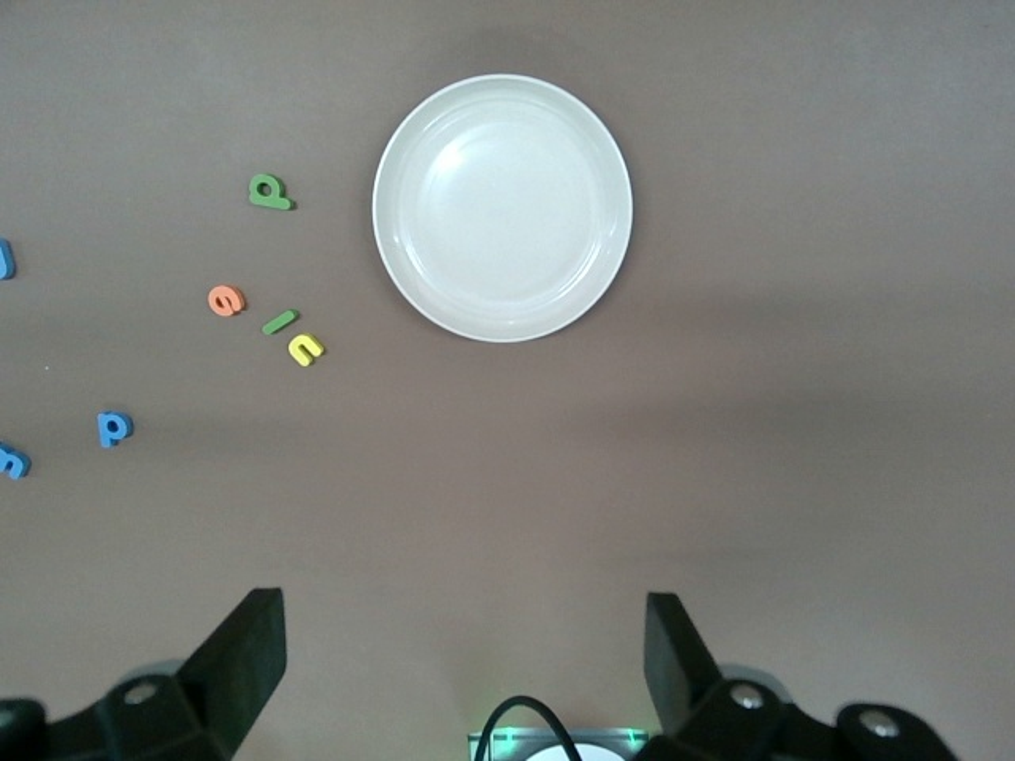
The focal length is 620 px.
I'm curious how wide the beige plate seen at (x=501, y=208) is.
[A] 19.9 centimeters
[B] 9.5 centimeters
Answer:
A
